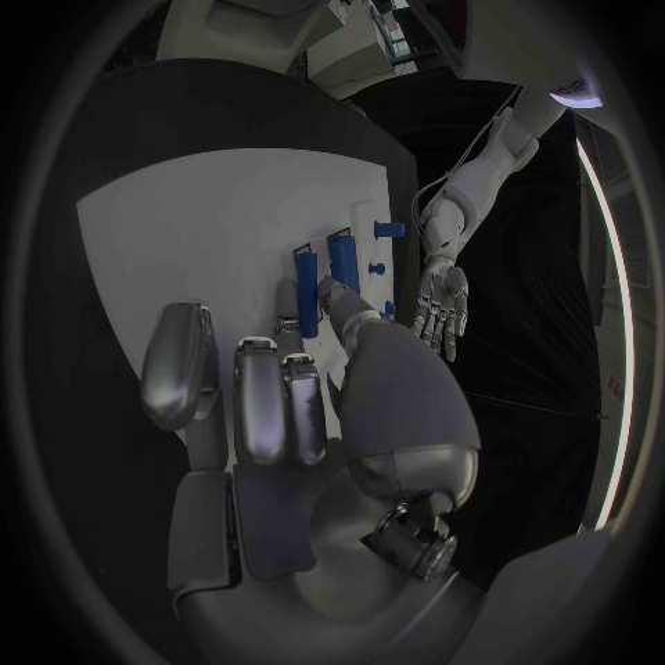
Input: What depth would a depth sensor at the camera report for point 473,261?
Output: 27.1 inches
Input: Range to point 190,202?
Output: 3.1 inches
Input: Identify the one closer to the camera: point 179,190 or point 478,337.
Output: point 179,190
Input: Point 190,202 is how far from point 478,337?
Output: 37.7 inches
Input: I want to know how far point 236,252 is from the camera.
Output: 4.3 inches
